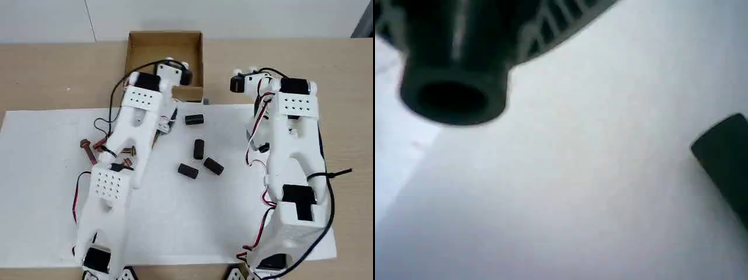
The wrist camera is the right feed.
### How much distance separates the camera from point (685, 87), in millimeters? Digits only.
167

